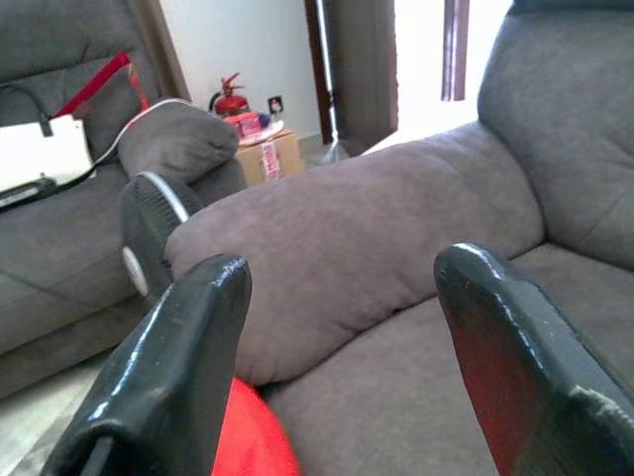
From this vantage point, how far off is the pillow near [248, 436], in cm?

37.2 cm.

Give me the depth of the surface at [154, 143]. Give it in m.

0.975 m.

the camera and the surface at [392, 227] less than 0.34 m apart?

No.

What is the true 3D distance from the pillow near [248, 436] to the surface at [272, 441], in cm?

2.4 cm.

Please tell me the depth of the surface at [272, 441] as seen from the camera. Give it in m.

0.368 m.

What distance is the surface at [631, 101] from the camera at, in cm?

51.5 cm.

